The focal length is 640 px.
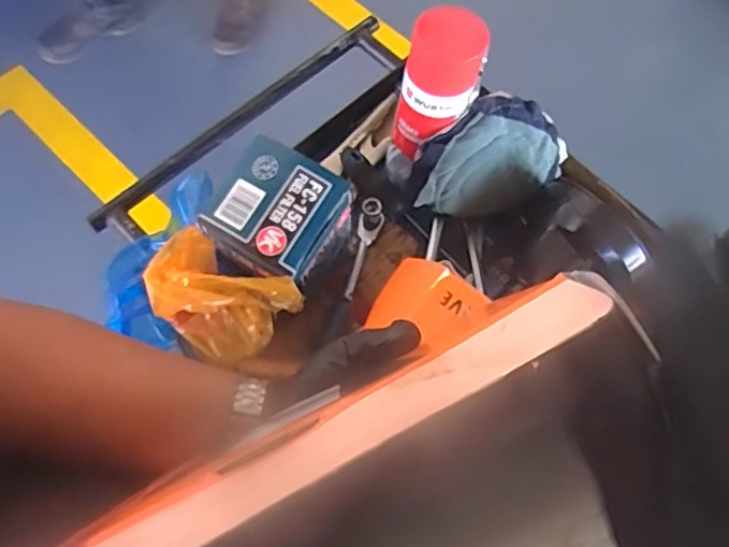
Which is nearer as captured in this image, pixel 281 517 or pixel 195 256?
pixel 281 517

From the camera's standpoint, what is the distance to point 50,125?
5.492 feet

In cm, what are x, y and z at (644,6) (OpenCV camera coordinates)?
(89.1, -85.7, 203.5)

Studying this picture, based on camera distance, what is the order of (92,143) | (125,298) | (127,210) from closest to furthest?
(125,298) < (127,210) < (92,143)

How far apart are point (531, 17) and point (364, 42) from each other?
5.018ft

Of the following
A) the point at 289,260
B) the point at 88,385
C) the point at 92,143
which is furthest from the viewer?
the point at 92,143

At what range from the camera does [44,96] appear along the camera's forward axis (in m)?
1.685

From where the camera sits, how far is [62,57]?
5.750 feet

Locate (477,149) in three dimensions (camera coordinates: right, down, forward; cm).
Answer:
(10.9, -12.3, 62.8)

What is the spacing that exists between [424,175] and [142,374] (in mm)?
343

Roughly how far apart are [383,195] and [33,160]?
4.426 feet

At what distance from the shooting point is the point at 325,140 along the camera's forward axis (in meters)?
0.731

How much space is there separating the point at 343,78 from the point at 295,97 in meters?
0.071

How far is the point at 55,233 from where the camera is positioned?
167.4cm

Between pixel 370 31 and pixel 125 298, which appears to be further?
pixel 370 31

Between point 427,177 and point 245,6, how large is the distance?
1.347 metres

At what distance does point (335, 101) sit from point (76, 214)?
1.131m

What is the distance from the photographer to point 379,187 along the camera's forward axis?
712mm

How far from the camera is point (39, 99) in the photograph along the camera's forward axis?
1.682 m

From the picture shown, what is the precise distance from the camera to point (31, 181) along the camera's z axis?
1.669 meters

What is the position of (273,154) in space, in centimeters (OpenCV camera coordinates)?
(-8.3, -10.8, 56.1)

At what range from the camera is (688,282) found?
0.197m

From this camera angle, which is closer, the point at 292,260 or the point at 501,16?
the point at 292,260
